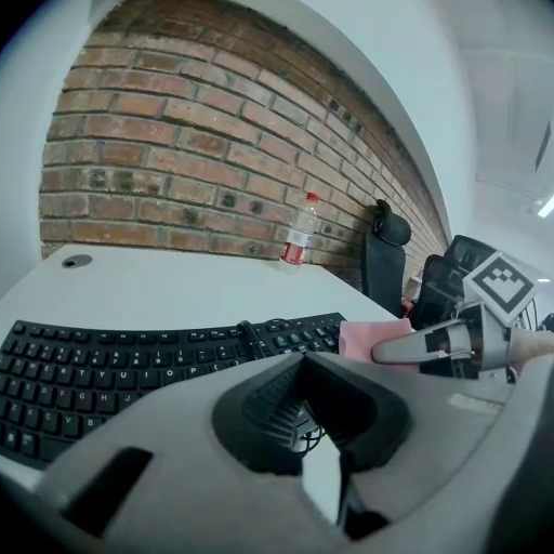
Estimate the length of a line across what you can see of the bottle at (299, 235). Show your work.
Real size ≈ 21.4 cm
Endpoints: (287, 270), (314, 194)
Size in the image = √((314 − 287)² + (270 − 194)²) = 81 px
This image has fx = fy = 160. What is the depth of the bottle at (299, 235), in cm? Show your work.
Distance from the camera = focal length × real size / size in the image = 160 × 21.4 / 81 = 42.3 cm
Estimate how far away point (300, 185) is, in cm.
46.8
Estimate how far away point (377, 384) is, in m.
0.063
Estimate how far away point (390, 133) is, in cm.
55.3
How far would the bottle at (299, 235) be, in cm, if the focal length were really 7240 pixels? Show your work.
Distance from the camera = focal length × real size / size in the image = 7240 × 21.4 / 81 = 1912.8 cm
